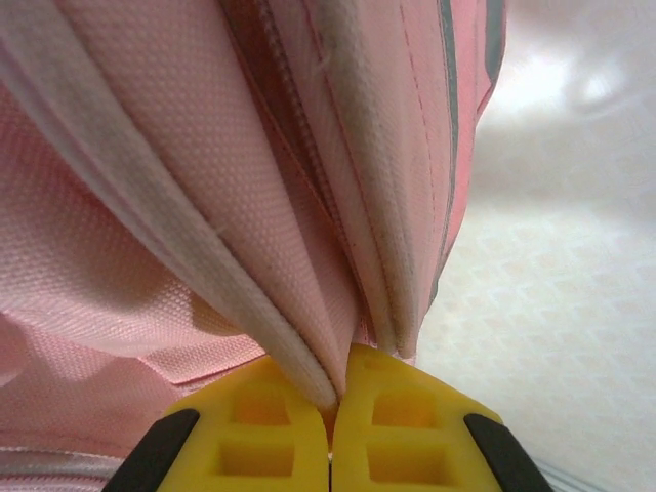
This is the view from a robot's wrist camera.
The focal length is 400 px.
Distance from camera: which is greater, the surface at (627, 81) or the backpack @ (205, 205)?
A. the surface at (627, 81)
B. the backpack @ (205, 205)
A
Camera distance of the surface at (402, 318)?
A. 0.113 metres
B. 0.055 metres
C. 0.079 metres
C
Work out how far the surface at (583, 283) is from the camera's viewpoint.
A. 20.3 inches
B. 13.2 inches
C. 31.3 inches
A
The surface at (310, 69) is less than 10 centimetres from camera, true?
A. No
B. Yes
B
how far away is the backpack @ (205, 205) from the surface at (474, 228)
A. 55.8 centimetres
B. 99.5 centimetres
A
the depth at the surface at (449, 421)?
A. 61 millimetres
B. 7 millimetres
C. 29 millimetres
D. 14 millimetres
A
